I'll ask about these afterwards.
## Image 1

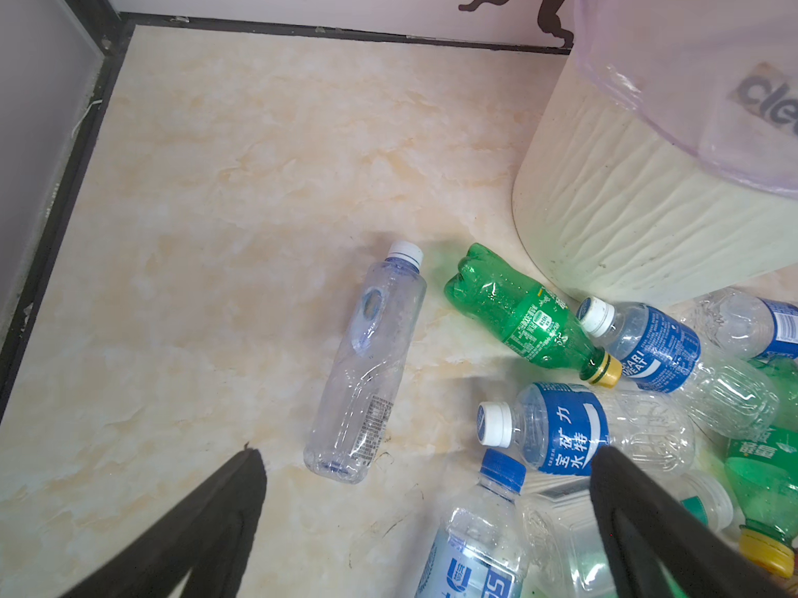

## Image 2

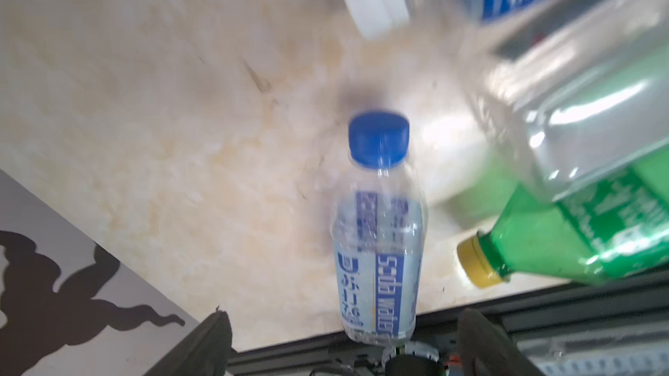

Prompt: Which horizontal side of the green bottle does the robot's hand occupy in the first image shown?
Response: Left.

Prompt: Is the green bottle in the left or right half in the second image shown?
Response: Right.

